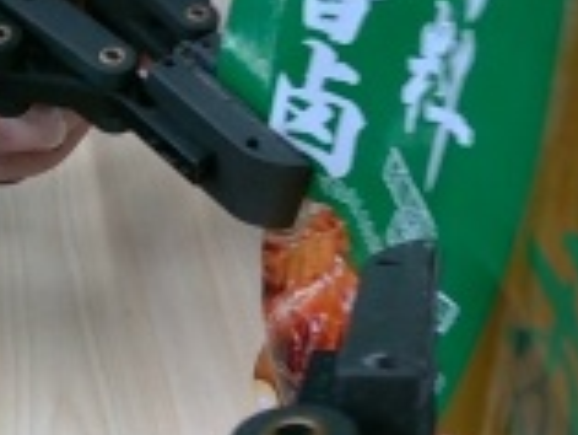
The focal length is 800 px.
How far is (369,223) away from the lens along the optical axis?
164 mm

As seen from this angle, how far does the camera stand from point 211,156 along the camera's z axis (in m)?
0.182

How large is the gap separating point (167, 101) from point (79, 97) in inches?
0.83

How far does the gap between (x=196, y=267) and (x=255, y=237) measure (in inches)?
0.95

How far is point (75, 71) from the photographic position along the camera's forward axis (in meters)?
0.188

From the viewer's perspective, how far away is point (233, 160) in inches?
6.99

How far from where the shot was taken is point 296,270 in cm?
17.9

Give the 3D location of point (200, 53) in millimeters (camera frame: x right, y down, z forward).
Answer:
(-20, -39, 197)

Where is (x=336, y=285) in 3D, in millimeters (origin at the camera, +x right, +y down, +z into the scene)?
(11, 14, 170)

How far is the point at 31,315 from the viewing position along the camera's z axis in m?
0.324

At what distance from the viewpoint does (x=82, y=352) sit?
299 mm

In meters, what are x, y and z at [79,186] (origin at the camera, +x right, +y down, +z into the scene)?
(-0.089, -0.013, 0.372)

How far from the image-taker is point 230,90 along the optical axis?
186 mm

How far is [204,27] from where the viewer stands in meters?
0.201
